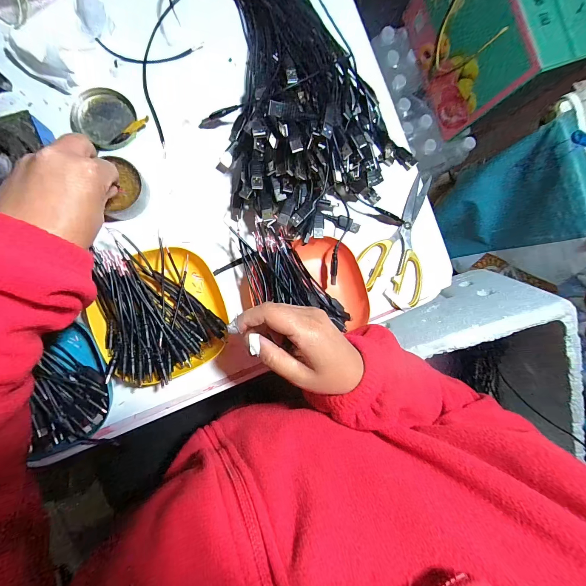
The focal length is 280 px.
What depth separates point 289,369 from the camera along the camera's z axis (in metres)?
0.25

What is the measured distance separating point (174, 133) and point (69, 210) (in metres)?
0.19

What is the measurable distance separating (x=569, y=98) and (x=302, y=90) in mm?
397

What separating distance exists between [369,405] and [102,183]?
0.31 metres

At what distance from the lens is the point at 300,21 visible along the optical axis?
0.33m

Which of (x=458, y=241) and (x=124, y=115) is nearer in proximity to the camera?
(x=124, y=115)

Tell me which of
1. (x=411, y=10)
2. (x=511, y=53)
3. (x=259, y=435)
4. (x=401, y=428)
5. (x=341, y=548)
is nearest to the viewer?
(x=341, y=548)

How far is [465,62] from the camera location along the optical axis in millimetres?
587

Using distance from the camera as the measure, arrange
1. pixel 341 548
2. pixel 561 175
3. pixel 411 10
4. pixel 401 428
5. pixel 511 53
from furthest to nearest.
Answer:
pixel 411 10, pixel 511 53, pixel 561 175, pixel 401 428, pixel 341 548

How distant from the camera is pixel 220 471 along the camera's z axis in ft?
0.84

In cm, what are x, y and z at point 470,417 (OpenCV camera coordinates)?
(18.0, 12.7, 28.9)

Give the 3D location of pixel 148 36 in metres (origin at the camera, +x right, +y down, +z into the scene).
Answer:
(-0.176, -0.311, 0.344)

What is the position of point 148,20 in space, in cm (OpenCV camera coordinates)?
(-17.5, -33.0, 34.3)

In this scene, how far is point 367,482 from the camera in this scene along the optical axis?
0.734ft

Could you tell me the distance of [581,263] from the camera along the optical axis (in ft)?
1.47

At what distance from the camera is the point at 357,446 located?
25.5 centimetres

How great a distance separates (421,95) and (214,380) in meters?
0.81

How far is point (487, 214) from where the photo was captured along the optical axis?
0.58 metres

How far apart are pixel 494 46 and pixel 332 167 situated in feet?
1.66

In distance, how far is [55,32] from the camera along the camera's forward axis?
0.32m

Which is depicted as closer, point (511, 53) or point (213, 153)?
point (213, 153)

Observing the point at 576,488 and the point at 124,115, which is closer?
the point at 576,488

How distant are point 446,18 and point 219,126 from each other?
579 millimetres
